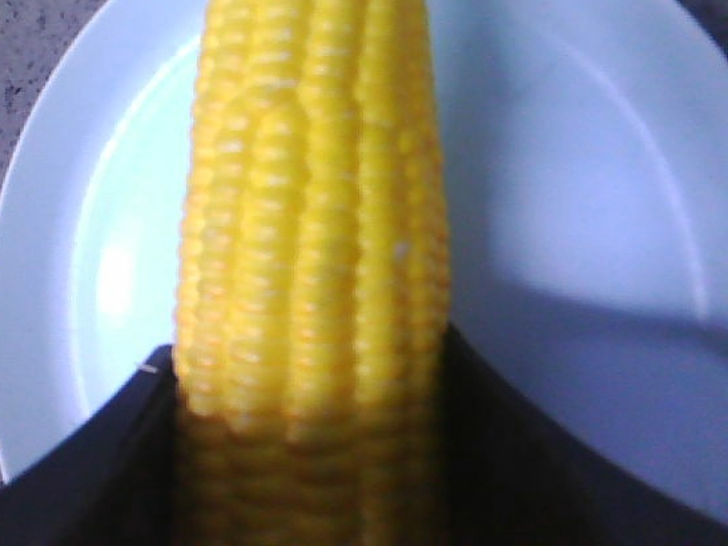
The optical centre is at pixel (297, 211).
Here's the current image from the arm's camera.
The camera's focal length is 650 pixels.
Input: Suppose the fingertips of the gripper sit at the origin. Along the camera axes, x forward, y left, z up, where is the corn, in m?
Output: (-0.021, 0.000, 0.021)
